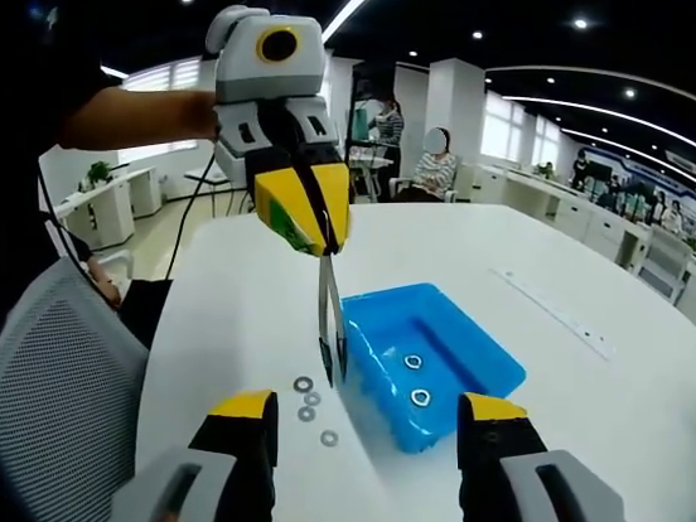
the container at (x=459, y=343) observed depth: 262 mm.
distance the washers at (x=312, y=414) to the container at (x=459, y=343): 170 mm.
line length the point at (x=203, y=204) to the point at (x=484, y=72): 4878 mm.
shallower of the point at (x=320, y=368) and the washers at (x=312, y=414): The washers at (x=312, y=414).
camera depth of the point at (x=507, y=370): 197 mm.
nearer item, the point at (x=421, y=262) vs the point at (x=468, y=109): The point at (x=421, y=262).
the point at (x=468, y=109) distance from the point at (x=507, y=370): 4486 mm.
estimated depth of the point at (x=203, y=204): 3406 mm.
